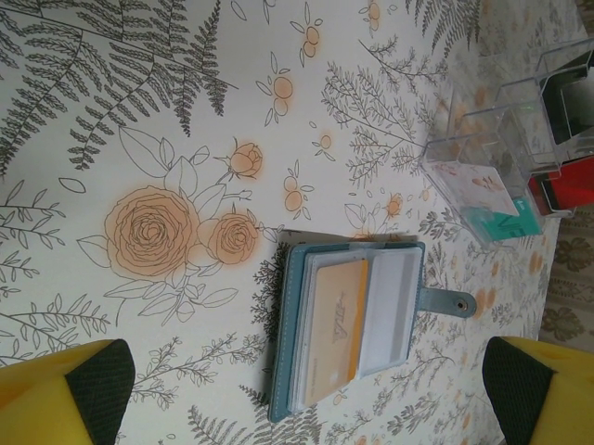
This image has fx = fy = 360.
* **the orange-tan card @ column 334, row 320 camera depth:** 225 millimeters
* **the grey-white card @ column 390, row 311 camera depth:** 269 millimeters
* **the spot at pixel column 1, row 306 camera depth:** 122 millimeters
